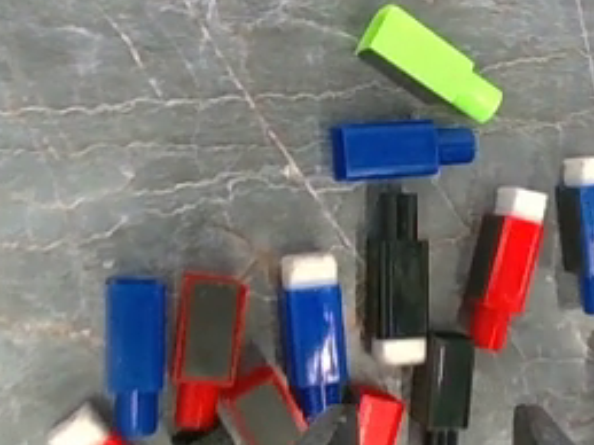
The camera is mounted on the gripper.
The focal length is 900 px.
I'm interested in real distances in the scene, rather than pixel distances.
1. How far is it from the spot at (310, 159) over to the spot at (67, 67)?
around 5.5 centimetres
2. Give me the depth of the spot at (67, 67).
around 20.3 centimetres
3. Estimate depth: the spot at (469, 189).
around 22.4 centimetres
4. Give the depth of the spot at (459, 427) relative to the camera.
around 21.3 centimetres
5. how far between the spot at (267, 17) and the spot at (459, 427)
around 10.6 centimetres
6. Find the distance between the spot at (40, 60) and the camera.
around 20.2 centimetres
